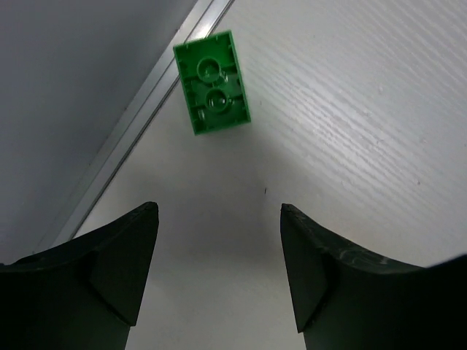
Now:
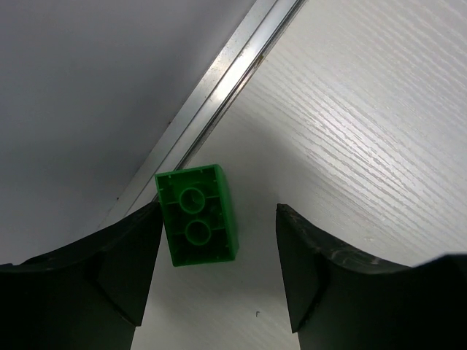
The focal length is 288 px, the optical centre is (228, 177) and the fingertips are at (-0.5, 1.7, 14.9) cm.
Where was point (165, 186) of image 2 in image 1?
[181, 60]
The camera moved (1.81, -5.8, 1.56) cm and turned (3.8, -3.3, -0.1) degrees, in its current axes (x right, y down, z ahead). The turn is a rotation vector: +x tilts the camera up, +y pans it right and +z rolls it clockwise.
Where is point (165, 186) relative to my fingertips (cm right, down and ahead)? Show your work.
Match in image 1: (181, 60)
Lens distortion: small
Without the rotation = (181, 60) rotated by (-3.8, 3.3, 0.1) degrees = (199, 82)
Parallax in y = 82 - 186 = -104 px
Pixels from centre = 82 - 177 = -95 px
Depth = (focal length · move down - pixels from centre · move ahead) / parallax = (288 · (-5.8) - (-95) · 1.56) / (-104) = (-1670.4 - (-148.2)) / (-104) = -1522.2 / (-104) = 14.6 cm
Right of the camera = (x - centre x) · depth / focal length = (165 - 228) · 14.6 / 288 = -3.2 cm
Down from the camera = (y - centre y) · depth / focal length = (186 - 177) · 14.6 / 288 = 0.5 cm
Offset = (right, down, depth) - fingertips = (-3.2, 0.5, 14.6) - (-0.5, 1.7, 14.9) = (-2.7, -1.2, -0.3) cm
Between the fingers? maybe
